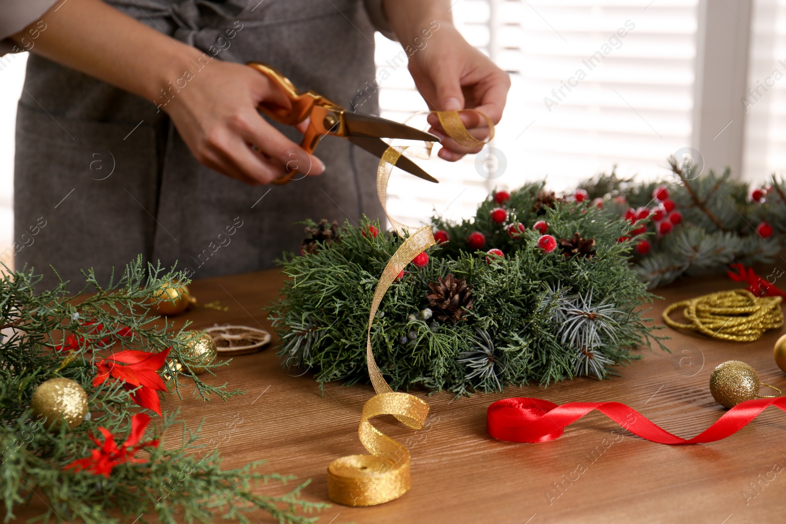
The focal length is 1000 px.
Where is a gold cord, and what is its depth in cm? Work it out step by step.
Pixel: (729, 314)
Edges: (663, 314), (783, 314)
Size in pixels = 783 − 663 = 120 px
Real size ≈ 11.8 cm
Depth = focal length × real size / size in pixels = 1000 × 11.8 / 120 = 98.3 cm
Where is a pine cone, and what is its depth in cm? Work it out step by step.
Pixel: (450, 298)
Edges: (449, 319), (451, 272)
Size in pixels = √((451 − 449)² + (319 − 272)²) = 47 px
Real size ≈ 3.9 cm
Depth = focal length × real size / size in pixels = 1000 × 3.9 / 47 = 83.0 cm
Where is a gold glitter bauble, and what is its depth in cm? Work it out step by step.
Pixel: (60, 403)
Edges: (31, 398), (86, 407)
Size in pixels = √((86 − 31)² + (407 − 398)²) = 56 px
Real size ≈ 4.0 cm
Depth = focal length × real size / size in pixels = 1000 × 4.0 / 56 = 71.4 cm
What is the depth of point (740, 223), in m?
1.221
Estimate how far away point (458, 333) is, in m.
0.843
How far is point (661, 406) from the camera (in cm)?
80.9
